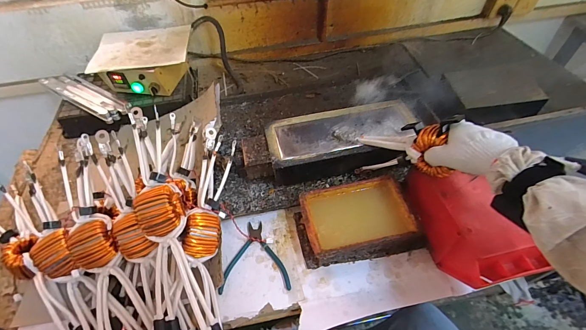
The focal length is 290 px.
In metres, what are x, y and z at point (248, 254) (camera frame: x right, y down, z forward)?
(-0.089, 0.178, 0.571)

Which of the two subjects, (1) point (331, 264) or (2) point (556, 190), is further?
(1) point (331, 264)

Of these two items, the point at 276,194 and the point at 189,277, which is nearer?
the point at 189,277

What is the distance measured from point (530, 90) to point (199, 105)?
889mm

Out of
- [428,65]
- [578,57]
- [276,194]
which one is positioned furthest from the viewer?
[578,57]

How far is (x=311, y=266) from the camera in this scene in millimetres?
544

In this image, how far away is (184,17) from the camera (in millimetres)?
897

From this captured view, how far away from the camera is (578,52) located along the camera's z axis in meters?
1.309

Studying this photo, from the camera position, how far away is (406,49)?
3.498ft

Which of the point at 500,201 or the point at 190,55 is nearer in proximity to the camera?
the point at 500,201

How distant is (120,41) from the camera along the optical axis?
0.842 metres

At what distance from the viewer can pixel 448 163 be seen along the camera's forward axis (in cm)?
44.6

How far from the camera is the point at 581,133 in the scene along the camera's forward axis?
963 mm

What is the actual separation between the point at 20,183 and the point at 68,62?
478 millimetres

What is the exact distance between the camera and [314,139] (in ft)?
2.101

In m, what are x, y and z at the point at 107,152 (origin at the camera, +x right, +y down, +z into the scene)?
(-0.360, -0.023, 0.558)

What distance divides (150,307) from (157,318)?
4.9 centimetres

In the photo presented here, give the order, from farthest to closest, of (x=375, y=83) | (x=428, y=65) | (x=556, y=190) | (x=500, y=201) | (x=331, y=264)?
1. (x=428, y=65)
2. (x=375, y=83)
3. (x=331, y=264)
4. (x=500, y=201)
5. (x=556, y=190)

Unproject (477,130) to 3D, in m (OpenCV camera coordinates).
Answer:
(0.277, -0.052, 0.431)

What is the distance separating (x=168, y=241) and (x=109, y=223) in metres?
0.134

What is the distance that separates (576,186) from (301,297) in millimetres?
414

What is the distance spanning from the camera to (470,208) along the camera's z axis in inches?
19.28

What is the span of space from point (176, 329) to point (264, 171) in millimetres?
334
